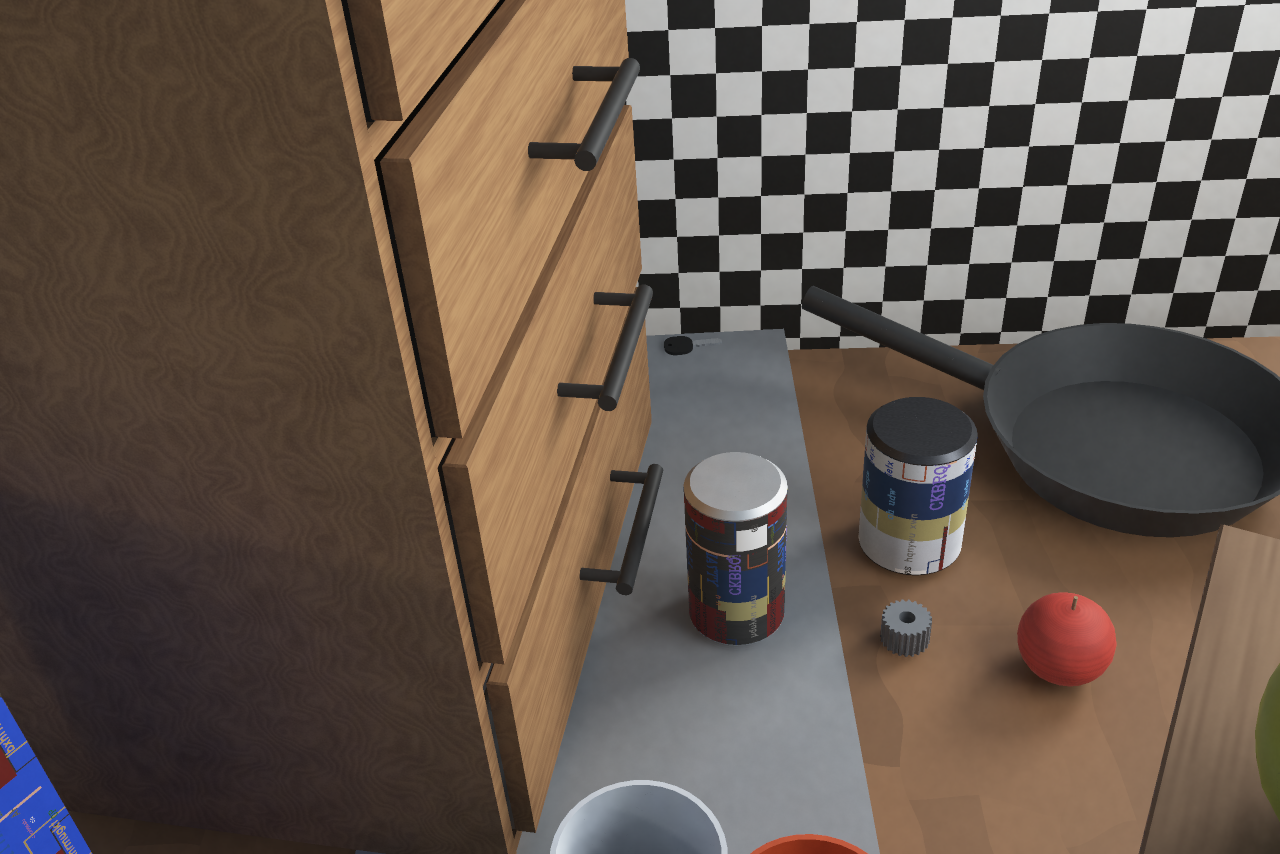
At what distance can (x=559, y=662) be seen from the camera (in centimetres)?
73.2

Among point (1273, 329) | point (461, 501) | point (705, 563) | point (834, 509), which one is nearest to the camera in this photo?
point (461, 501)

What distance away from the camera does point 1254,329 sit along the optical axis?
1305mm

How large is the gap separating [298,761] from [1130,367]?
29.04 inches

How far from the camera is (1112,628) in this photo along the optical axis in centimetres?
76.2

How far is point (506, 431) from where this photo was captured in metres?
0.589

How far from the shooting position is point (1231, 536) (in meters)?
0.432

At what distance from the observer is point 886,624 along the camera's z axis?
805mm

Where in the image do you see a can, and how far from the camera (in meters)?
(736, 547), 0.763 meters

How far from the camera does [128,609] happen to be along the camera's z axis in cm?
61.2

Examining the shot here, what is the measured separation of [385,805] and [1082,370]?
67.5cm

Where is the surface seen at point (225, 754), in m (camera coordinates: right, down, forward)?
(-0.231, 0.183, 0.678)

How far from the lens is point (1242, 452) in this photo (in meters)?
0.947

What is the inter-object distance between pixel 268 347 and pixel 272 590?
147 mm

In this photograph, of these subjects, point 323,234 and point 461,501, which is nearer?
point 323,234

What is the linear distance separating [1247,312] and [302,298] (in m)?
1.134

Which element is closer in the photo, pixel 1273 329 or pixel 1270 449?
pixel 1270 449

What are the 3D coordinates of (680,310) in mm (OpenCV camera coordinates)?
(44, -126, 1315)
